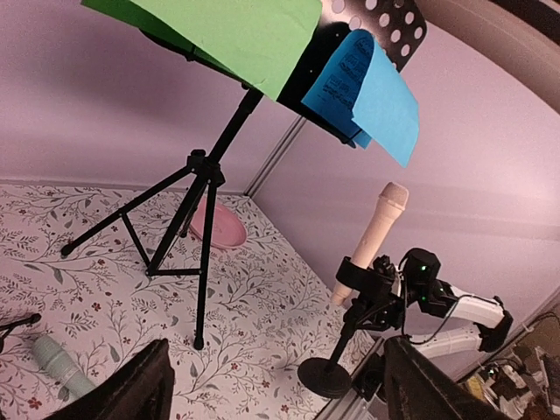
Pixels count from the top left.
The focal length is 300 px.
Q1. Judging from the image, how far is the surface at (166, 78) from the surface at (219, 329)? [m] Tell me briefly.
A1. Looks like 0.567 m.

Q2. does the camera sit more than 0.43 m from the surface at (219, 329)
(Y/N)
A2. Y

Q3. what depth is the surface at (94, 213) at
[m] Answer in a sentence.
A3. The surface at (94, 213) sits about 0.583 m away.

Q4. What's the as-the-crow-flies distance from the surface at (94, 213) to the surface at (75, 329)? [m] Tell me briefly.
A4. ~0.292 m

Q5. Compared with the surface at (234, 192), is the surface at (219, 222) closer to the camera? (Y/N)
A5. Y

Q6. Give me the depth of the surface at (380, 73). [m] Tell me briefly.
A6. Estimated at 0.350 m.

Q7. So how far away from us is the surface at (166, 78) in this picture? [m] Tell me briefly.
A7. 0.616 m or so.

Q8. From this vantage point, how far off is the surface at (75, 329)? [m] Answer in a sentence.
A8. I'd say 0.370 m.

